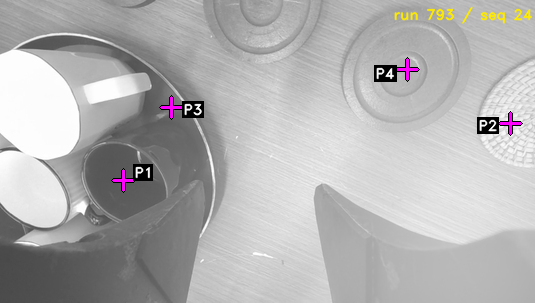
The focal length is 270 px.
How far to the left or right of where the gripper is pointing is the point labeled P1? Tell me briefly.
Something like 14.8 cm to the left.
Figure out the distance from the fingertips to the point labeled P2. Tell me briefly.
About 25.8 cm.
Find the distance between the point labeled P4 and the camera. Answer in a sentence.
I'd estimate 25.1 cm.
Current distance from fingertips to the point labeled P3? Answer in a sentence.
It measures 19.6 cm.
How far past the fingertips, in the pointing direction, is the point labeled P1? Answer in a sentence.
That'd be 8.5 cm.
